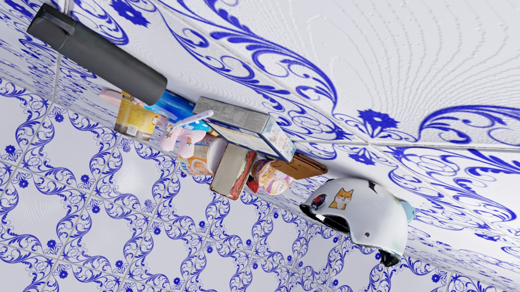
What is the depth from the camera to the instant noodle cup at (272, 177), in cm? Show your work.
Edges: (254, 163), (284, 190)
Physical size parallel to the image plane: about 13.1 cm
Size in pixels = sqrt((284 - 254)^2 + (190 - 163)^2) = 40 px
Focal length: about 370 px
Distance from the camera = focal length * physical size / size in pixels = 370 * 13.1 / 40 = 121.2 cm
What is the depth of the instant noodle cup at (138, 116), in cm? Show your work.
Edges: (118, 110), (155, 126)
Physical size parallel to the image plane: about 10.6 cm
Size in pixels = sqrt((155 - 118)^2 + (126 - 110)^2) = 40 px
Distance from the camera = focal length * physical size / size in pixels = 370 * 10.6 / 40 = 98.0 cm
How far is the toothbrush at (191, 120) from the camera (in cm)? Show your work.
Edges: (165, 130), (213, 112)
Physical size parallel to the image plane: about 11.0 cm
Size in pixels = sqrt((213 - 165)^2 + (130 - 112)^2) = 51 px
Distance from the camera = focal length * physical size / size in pixels = 370 * 11.0 / 51 = 79.8 cm
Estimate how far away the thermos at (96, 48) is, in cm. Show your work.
Edges: (34, 16), (162, 94)
Physical size parallel to the image plane: about 27.4 cm
Size in pixels = sqrt((162 - 34)^2 + (94 - 16)^2) = 150 px
Distance from the camera = focal length * physical size / size in pixels = 370 * 27.4 / 150 = 67.6 cm
